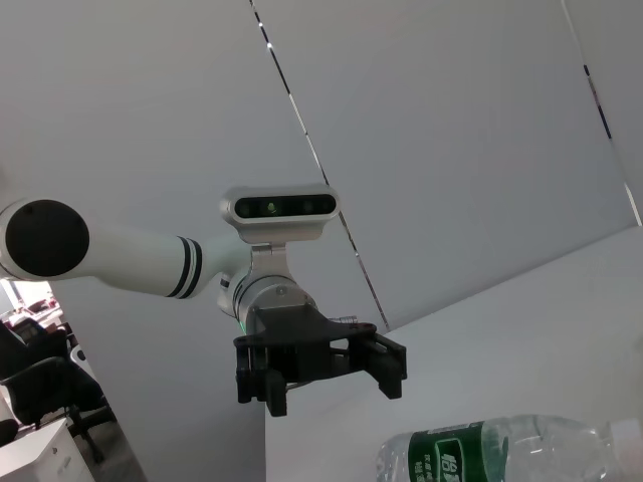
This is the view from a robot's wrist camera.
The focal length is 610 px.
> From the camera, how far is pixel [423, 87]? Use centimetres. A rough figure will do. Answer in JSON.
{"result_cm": 86}
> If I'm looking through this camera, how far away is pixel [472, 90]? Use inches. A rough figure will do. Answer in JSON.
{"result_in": 34}
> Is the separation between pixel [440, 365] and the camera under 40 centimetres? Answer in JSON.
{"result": false}
